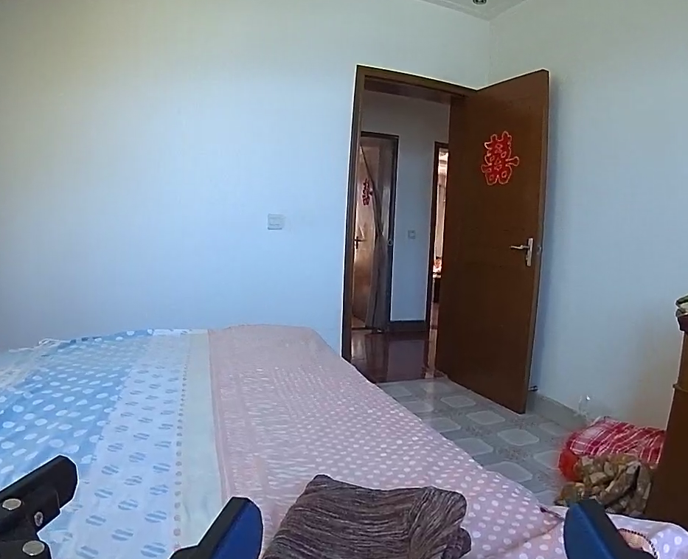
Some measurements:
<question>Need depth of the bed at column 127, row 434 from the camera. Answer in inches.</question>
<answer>The bed at column 127, row 434 sits about 29.9 in away.</answer>
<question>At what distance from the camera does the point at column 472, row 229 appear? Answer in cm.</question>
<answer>The camera is 297.3 cm from the point at column 472, row 229.</answer>
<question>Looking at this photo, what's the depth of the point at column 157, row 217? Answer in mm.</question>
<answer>The camera is 2480 mm from the point at column 157, row 217.</answer>
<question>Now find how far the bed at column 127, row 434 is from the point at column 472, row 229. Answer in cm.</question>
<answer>The distance is about 262.5 cm.</answer>
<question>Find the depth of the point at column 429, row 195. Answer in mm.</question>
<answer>Estimated at 4815 mm.</answer>
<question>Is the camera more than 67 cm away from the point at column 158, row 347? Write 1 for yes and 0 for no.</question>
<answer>1</answer>
